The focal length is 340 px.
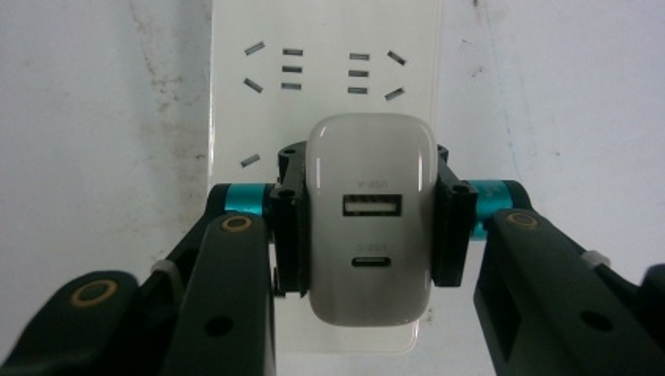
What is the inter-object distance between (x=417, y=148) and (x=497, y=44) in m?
0.111

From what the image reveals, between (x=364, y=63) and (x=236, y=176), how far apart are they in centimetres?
6.5

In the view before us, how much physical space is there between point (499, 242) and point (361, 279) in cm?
3.4

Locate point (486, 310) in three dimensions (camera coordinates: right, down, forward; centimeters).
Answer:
(3.6, 2.8, 7.7)

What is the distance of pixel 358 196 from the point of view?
84 millimetres

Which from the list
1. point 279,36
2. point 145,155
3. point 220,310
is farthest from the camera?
point 145,155

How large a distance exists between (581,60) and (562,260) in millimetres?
145

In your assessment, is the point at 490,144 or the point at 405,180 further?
the point at 490,144

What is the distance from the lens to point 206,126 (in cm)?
15.7

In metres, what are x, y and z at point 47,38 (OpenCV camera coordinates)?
(-0.127, -0.067, 0.151)

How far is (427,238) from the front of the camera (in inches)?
3.41

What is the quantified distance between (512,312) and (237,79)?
0.114 metres

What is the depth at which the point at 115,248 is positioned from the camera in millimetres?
160

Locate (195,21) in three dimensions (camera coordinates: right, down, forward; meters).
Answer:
(-0.061, -0.076, 0.153)

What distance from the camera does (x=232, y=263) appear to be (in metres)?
0.064

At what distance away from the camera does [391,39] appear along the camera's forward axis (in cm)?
12.8

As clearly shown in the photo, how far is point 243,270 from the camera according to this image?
0.062m

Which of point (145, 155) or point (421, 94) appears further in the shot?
point (145, 155)

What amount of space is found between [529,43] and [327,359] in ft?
0.595

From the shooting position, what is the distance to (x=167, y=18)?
152 mm

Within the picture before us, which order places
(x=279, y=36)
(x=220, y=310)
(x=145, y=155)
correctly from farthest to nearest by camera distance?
(x=145, y=155), (x=279, y=36), (x=220, y=310)

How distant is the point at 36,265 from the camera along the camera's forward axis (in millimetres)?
160

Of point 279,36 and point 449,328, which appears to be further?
point 449,328
